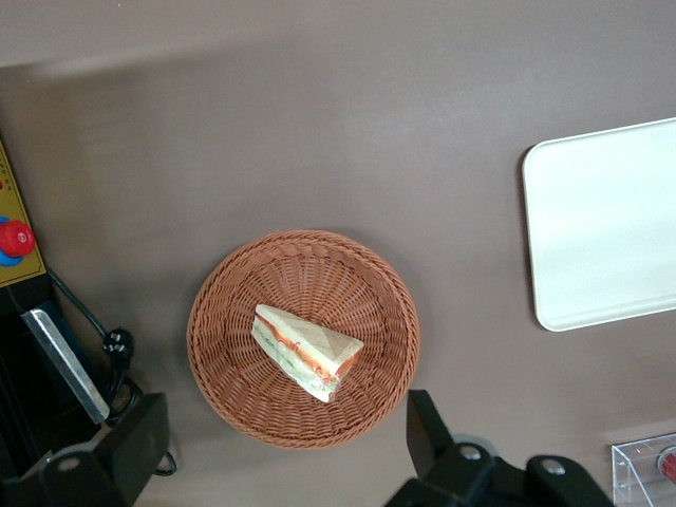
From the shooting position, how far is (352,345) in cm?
51.8

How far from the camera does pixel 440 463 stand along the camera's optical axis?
0.338ft

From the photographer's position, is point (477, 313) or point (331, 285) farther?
point (477, 313)

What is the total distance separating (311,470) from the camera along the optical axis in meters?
0.613

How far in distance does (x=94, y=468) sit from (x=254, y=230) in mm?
457

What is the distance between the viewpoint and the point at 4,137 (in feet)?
1.663

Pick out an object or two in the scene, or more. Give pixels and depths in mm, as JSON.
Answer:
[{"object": "cream tray", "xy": [603, 233], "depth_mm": 562}, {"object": "red button", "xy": [17, 237], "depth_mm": 456}, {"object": "round reddish-brown basket", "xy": [243, 317], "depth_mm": 548}, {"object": "sandwich", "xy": [306, 349], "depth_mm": 464}]

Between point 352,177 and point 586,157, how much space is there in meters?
0.314

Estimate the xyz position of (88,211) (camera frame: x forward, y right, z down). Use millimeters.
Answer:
(528, -328, -61)

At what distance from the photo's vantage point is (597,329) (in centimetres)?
59.0

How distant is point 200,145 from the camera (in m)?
0.520

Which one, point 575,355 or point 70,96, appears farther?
point 575,355

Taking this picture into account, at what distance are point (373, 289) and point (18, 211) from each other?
45.1cm

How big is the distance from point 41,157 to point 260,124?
0.279 m

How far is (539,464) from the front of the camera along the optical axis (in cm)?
9.9

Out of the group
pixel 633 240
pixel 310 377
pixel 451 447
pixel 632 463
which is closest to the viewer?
pixel 451 447

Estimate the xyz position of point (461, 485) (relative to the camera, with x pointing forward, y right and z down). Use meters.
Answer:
(0.091, 0.027, 0.051)

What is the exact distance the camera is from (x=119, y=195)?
0.527 m
